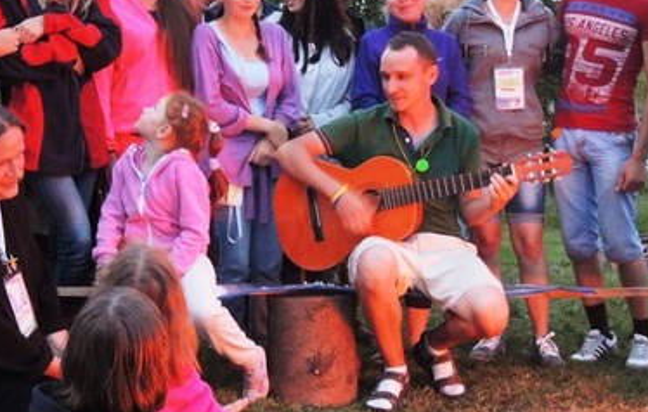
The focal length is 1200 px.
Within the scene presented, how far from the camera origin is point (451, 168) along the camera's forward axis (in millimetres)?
5423

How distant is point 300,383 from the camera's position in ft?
17.4

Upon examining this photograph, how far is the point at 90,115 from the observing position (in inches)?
219

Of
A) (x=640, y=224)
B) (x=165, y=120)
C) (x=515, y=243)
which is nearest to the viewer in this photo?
(x=165, y=120)

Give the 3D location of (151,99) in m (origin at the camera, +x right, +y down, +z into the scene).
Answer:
(-0.85, -0.52, 5.92)

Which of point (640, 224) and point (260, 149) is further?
point (640, 224)

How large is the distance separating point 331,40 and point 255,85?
0.59m

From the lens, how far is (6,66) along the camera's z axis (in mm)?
5273

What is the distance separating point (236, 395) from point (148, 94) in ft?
5.15

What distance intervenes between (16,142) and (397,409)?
201 centimetres

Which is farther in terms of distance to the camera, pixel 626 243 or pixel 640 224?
pixel 640 224

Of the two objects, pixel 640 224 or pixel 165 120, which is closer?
pixel 165 120

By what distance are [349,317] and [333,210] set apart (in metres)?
0.49

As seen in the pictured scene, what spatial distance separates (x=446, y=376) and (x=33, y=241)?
195 cm

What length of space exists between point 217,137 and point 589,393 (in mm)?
2074

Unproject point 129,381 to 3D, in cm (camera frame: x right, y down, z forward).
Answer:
(-46, 41, 281)

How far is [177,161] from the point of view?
205 inches

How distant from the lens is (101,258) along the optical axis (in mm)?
5319

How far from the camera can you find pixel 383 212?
5387mm

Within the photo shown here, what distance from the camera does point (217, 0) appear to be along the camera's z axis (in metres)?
6.87

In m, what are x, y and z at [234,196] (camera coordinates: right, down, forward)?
(-0.43, -0.05, 5.84)

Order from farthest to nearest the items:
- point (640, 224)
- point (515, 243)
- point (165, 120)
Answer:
point (640, 224)
point (515, 243)
point (165, 120)

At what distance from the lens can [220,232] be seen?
593cm
